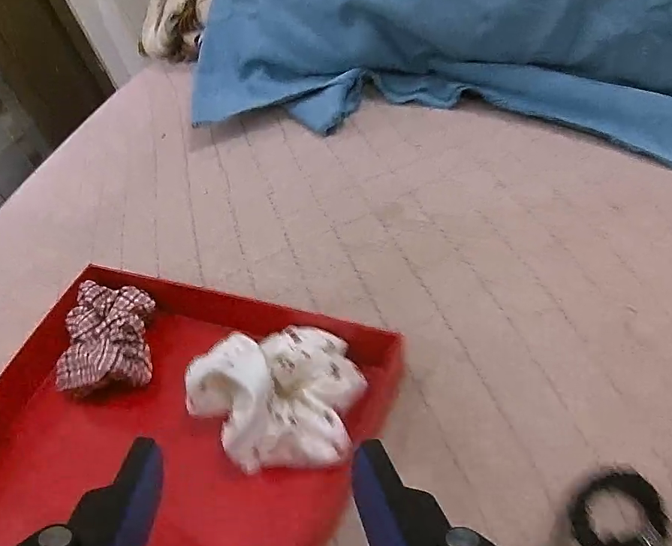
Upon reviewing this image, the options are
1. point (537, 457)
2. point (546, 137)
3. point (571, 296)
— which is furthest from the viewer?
point (546, 137)

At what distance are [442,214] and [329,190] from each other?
0.094 m

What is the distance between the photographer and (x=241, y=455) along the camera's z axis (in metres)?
0.190

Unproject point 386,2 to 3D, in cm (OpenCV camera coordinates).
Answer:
(6.0, -26.6, 39.7)

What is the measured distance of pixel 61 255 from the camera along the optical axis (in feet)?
1.289

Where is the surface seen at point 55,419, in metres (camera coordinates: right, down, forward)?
(-0.182, 0.094, 0.249)

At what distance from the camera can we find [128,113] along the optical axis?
1.961ft

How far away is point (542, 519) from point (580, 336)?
10.6 cm

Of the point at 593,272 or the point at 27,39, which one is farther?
the point at 27,39

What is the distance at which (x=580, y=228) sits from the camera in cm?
29.0

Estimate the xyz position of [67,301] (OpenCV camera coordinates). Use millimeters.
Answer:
(-189, 17, 287)

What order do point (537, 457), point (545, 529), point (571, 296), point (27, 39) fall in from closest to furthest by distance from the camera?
1. point (545, 529)
2. point (537, 457)
3. point (571, 296)
4. point (27, 39)

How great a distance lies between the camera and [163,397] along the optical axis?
0.821ft

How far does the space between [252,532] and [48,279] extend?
31.8cm

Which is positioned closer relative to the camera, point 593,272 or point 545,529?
point 545,529

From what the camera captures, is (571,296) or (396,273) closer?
(571,296)

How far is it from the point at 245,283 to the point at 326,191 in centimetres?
10.8

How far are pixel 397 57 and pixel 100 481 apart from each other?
46.3 centimetres

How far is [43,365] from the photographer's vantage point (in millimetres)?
272

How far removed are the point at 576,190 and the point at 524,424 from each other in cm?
19.7

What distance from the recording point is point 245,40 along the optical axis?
0.492 m

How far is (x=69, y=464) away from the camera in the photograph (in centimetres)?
22.5

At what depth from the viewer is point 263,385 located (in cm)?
18.7
